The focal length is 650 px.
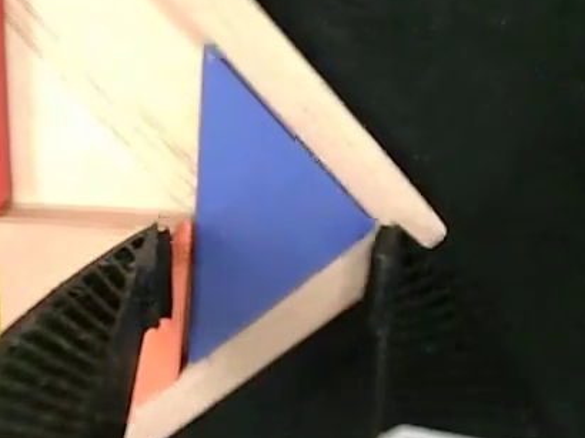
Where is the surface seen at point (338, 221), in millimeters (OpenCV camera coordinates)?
(9, 1, 135)

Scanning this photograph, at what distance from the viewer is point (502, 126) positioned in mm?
138

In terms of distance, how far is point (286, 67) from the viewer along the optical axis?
0.12 meters

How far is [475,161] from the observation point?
0.460ft

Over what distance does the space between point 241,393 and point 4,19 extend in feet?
0.32

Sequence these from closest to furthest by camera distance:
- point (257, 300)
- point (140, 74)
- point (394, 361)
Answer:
point (394, 361)
point (140, 74)
point (257, 300)

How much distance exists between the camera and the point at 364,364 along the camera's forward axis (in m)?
0.16

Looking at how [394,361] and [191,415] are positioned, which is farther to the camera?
[191,415]

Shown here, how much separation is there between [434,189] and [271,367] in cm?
5.5

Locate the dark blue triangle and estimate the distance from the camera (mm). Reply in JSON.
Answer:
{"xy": [256, 201], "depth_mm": 131}

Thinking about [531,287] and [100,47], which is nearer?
[100,47]

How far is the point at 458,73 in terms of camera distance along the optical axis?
0.13 m

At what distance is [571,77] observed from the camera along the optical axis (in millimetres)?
136

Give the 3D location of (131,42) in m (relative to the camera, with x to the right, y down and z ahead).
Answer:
(-0.030, -0.033, 0.117)

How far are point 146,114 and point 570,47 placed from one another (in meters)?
0.09

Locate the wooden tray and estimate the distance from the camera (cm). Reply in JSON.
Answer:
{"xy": [256, 44], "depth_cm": 11.9}

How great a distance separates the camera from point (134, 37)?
4.58 inches

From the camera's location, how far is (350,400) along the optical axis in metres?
0.16

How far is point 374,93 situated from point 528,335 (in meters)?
0.07
